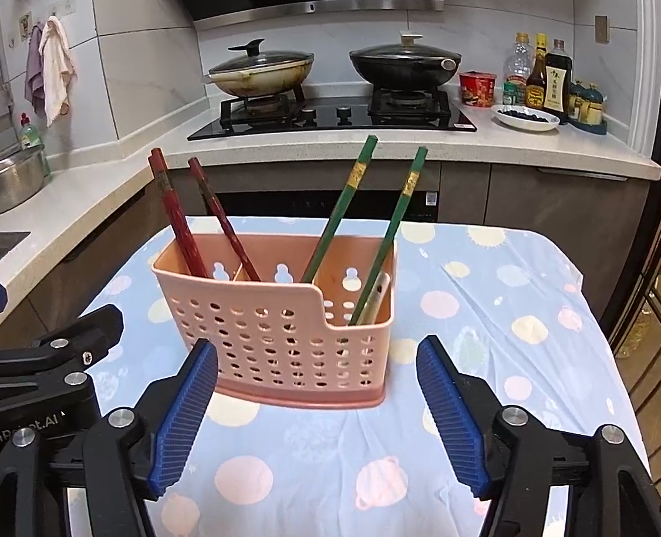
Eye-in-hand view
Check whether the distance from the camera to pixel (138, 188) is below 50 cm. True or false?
false
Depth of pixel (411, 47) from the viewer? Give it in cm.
around 84.8 cm
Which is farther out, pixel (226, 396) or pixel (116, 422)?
pixel (226, 396)
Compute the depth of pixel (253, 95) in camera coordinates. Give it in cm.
around 95.8 cm
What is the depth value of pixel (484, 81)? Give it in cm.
around 99.6 cm
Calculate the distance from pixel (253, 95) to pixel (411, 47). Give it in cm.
around 47.5 cm
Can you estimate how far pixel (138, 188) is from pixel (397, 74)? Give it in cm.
around 71.1 cm
